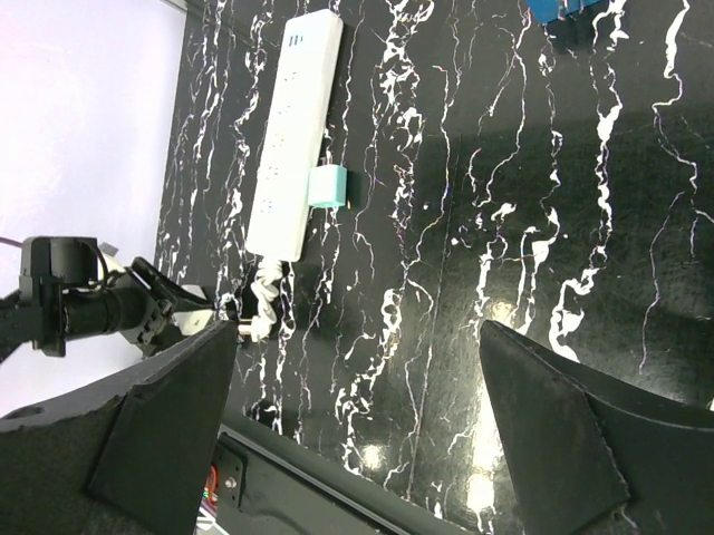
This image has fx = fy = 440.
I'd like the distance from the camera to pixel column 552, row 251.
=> About 355mm.
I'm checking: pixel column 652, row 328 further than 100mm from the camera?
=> Yes.
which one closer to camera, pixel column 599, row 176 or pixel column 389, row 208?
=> Pixel column 599, row 176.
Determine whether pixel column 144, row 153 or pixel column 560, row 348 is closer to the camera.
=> Pixel column 560, row 348.
